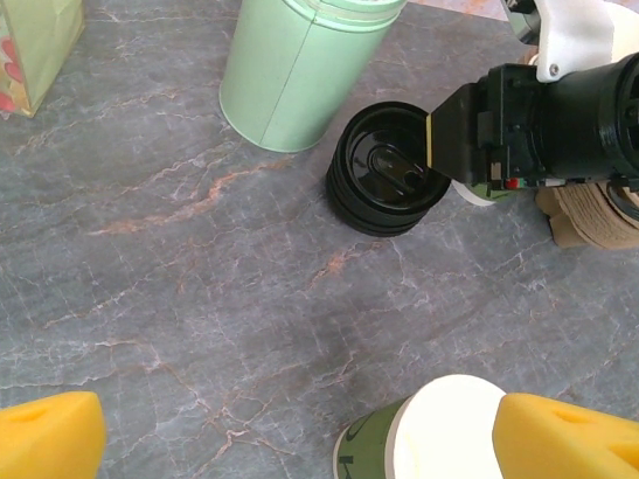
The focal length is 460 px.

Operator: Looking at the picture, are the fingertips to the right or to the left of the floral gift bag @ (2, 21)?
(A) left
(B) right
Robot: (B)
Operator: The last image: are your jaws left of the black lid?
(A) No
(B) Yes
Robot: (B)
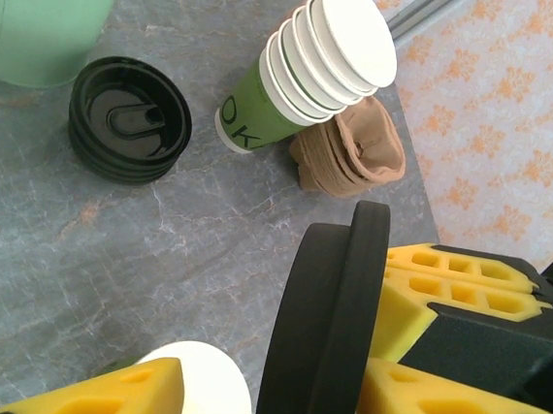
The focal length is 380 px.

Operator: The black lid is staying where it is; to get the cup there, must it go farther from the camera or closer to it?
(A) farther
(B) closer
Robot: (B)
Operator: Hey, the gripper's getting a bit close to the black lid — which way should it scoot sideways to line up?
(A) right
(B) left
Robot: (A)
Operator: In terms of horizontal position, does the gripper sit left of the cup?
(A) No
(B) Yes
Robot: (A)
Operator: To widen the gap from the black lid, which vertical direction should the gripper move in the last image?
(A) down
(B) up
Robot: (A)
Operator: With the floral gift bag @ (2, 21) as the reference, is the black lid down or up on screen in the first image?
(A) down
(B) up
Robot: (A)
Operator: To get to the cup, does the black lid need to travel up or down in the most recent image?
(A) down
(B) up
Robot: (B)
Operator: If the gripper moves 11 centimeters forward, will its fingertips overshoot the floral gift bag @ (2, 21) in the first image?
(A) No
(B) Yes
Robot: (A)
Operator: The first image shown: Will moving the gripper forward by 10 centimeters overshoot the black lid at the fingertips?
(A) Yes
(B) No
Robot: (B)
